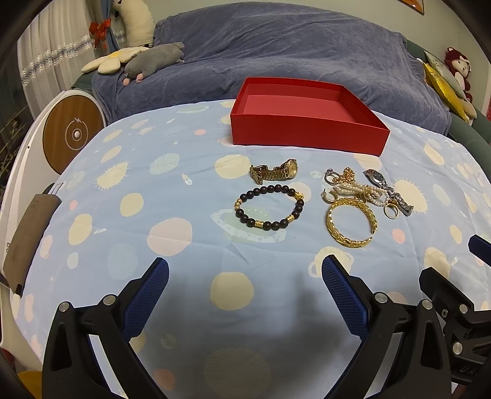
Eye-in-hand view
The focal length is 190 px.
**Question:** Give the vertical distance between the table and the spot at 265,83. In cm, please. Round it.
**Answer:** It's 4 cm up.

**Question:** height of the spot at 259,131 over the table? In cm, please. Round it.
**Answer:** Its height is 2 cm.

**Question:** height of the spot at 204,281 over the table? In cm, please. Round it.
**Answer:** Its height is 0 cm.

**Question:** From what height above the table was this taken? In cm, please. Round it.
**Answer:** The camera is at 15 cm.

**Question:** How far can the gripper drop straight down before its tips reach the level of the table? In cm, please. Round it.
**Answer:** The tips are 3 cm up.

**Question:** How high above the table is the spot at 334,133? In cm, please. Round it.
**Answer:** It's 3 cm up.

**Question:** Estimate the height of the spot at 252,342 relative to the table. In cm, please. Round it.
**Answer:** Its height is 0 cm.

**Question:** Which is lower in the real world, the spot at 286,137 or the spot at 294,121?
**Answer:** It's the spot at 286,137.

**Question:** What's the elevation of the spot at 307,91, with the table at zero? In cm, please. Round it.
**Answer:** It's 2 cm up.

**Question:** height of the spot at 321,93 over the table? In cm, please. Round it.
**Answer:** Its height is 2 cm.

